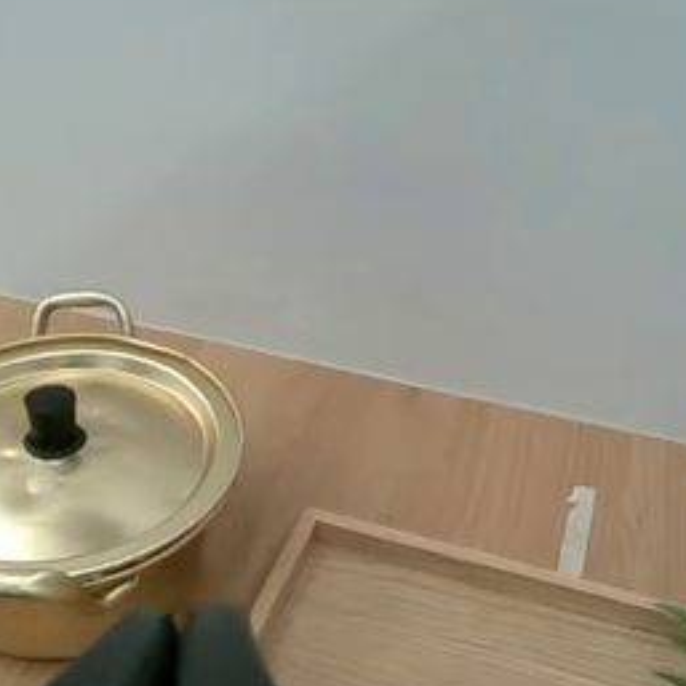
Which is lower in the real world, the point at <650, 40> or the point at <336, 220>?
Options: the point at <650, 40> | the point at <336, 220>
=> the point at <336, 220>
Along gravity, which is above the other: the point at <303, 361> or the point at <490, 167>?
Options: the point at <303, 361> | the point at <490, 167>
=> the point at <490, 167>
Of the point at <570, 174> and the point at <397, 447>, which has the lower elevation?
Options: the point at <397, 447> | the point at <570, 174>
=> the point at <397, 447>
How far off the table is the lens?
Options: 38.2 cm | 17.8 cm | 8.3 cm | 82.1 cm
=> 38.2 cm
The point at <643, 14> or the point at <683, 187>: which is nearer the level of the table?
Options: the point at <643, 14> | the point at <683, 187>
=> the point at <683, 187>
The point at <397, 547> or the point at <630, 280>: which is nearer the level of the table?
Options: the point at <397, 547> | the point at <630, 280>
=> the point at <397, 547>
